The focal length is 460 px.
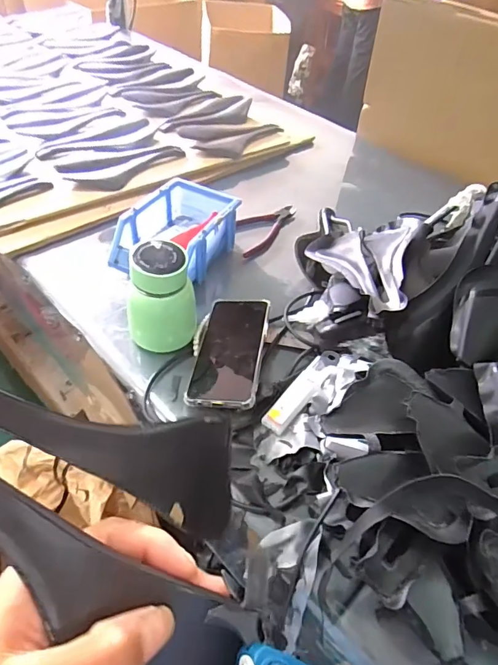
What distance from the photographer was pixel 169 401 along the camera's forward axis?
0.512m

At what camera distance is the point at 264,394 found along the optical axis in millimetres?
503

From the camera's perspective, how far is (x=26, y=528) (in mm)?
177

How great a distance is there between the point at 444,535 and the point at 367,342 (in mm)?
242

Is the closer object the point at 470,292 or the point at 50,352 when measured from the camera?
the point at 470,292

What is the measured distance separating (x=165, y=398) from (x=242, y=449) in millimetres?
108

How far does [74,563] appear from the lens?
0.184 meters

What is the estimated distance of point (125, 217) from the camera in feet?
2.076

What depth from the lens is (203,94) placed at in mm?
1092

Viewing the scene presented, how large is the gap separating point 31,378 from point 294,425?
1202mm

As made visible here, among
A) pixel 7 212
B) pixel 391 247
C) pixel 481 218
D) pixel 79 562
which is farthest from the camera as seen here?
pixel 7 212

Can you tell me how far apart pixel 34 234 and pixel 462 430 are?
0.645 meters

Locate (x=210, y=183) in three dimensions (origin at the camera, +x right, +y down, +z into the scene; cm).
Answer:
(-7.3, -28.0, 86.0)

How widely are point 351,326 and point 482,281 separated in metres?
0.145

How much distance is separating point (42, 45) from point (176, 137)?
694 millimetres

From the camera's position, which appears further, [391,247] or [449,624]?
[391,247]

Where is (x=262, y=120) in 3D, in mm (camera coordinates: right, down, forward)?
(30, -480, 1033)

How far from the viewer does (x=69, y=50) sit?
51.18 inches

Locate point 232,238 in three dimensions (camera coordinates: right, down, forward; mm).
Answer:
(-26, -143, 694)

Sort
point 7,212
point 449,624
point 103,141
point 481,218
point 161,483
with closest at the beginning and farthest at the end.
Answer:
point 161,483 → point 449,624 → point 481,218 → point 7,212 → point 103,141

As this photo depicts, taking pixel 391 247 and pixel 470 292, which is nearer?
pixel 470 292

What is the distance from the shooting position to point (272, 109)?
1.057 m

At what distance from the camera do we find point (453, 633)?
35.1cm
